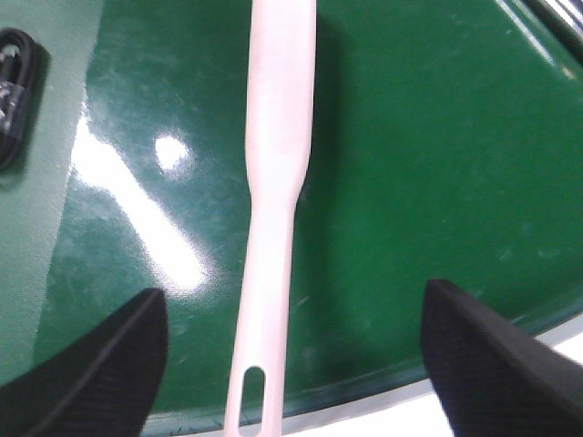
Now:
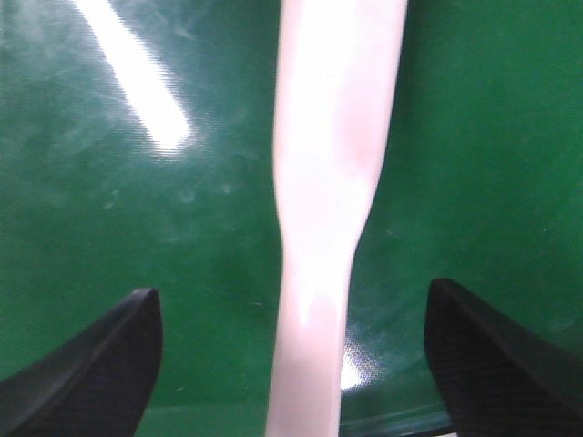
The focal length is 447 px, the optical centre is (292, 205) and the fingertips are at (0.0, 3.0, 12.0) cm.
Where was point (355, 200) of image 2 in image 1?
[291, 167]
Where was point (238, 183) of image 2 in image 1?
[228, 197]
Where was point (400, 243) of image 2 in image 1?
[342, 234]
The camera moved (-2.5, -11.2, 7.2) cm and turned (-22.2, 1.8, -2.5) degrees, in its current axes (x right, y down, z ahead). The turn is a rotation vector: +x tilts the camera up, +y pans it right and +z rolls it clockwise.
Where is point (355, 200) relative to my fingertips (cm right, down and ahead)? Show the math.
In image 1: (291, 167)
Lens distortion: small
Corrected for the turn = (291, 167) rotated by (22.2, -1.8, 2.5) degrees = (282, -24)
Shift in y = -24 - 200 = -224 px
Pixels from centre = -24 - 205 = -229 px
Depth = (focal length * move down - pixels from centre * move ahead) / shift = (447 * (-11.2) - (-229) * 7.2) / (-224) = (-5006.4 - (-1648.8)) / (-224) = -3357.6 / (-224) = 15.0 cm
Right of the camera = (x - centre x) * depth / focal length = (355 - 292) * 15.0 / 447 = 2.1 cm
Down from the camera = (y - centre y) * depth / focal length = (200 - 205) * 15.0 / 447 = -0.2 cm
From the fingertips = (right, down, depth) - fingertips = (2.1, -0.2, 15.0) - (0.0, 3.0, 12.0) = (2.1, -3.2, 3.0) cm
Is that point where the fingertips would close? no
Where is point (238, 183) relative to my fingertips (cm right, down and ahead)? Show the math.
In image 1: (228, 197)
Lens distortion: small
Corrected for the turn = (228, 197) rotated by (22.2, -1.8, 2.5) degrees = (212, 9)
Shift in y = 9 - 183 = -174 px
Pixels from centre = 9 - 205 = -196 px
Depth = (focal length * move down - pixels from centre * move ahead) / shift = (447 * (-11.2) - (-196) * 7.2) / (-174) = (-5006.4 - (-1411.2)) / (-174) = -3595.2 / (-174) = 20.7 cm
Right of the camera = (x - centre x) * depth / focal length = (238 - 292) * 20.7 / 447 = -2.5 cm
Down from the camera = (y - centre y) * depth / focal length = (183 - 205) * 20.7 / 447 = -1.0 cm
From the fingertips = (right, down, depth) - fingertips = (-2.5, -1.0, 20.7) - (0.0, 3.0, 12.0) = (-2.5, -4.0, 8.7) cm
Is that point where the fingertips would close? no
